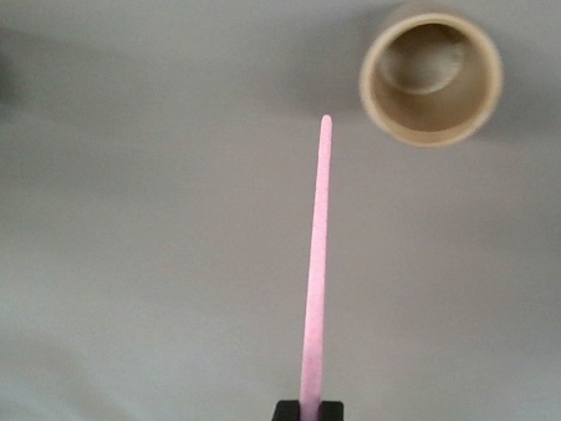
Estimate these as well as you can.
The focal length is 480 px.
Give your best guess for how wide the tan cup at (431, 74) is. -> Around 0.085 m.
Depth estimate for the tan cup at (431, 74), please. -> Around 0.398 m.
